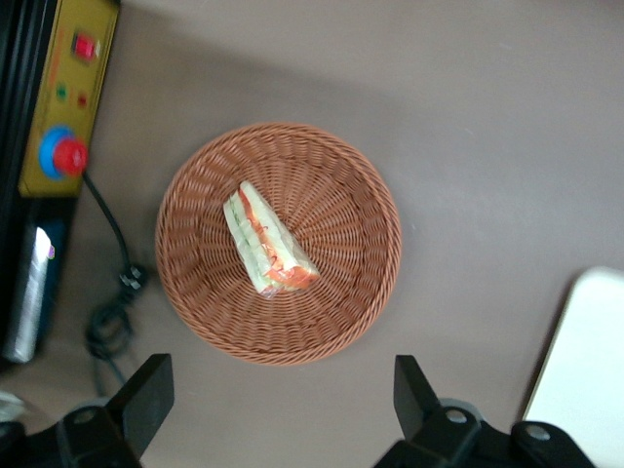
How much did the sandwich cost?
I can't tell the sandwich's price from the photo.

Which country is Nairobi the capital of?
Nairobi is the capital of Kenya.

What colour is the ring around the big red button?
Blue

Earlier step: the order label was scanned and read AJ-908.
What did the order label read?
It read AJ-908.

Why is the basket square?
The basket isn't square; it's round.

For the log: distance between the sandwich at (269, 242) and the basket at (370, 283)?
14.8 centimetres

